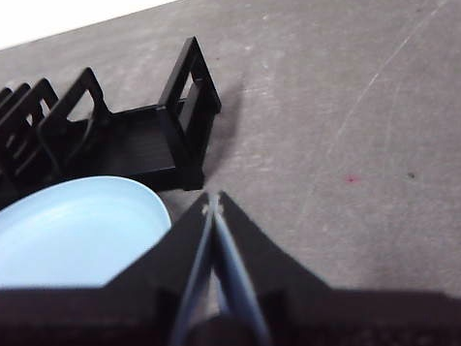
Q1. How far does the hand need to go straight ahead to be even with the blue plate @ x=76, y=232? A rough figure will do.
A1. Around 17 cm

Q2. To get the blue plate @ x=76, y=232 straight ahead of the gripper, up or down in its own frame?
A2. Down

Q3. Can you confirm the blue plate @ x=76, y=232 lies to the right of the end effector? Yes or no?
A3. No

